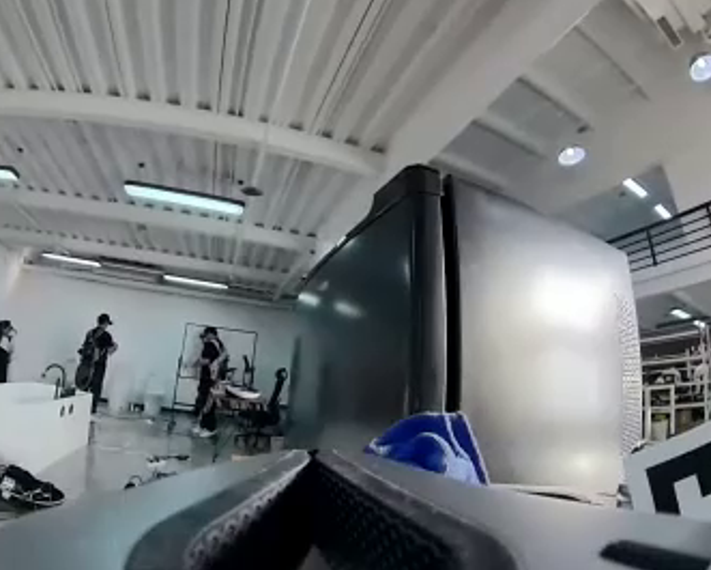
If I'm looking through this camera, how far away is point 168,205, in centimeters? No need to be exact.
361 cm
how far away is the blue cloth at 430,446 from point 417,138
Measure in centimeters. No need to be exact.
249 cm
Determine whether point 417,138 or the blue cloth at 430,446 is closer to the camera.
the blue cloth at 430,446
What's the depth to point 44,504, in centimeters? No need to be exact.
116 cm
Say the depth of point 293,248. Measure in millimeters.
4393 mm
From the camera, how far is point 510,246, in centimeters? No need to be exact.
31 cm
